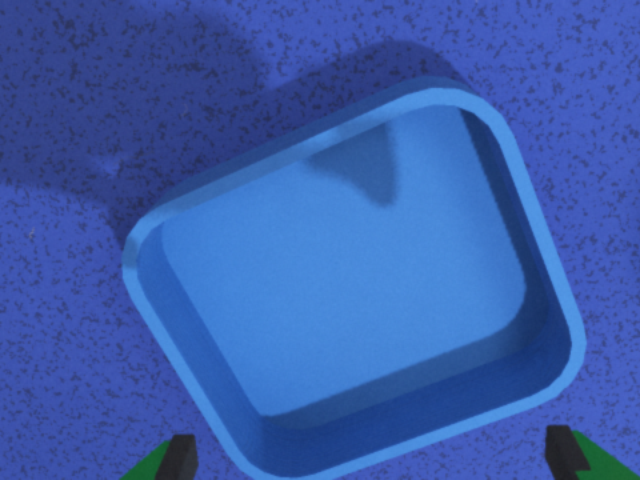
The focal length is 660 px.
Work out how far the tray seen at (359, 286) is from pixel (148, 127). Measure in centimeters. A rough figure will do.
11 cm
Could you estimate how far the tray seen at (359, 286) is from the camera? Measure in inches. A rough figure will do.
11 in
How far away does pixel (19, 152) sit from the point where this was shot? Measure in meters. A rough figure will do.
0.28 m
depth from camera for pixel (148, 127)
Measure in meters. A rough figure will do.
0.27 m
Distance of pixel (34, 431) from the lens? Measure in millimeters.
324 mm
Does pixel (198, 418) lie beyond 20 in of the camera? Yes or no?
No
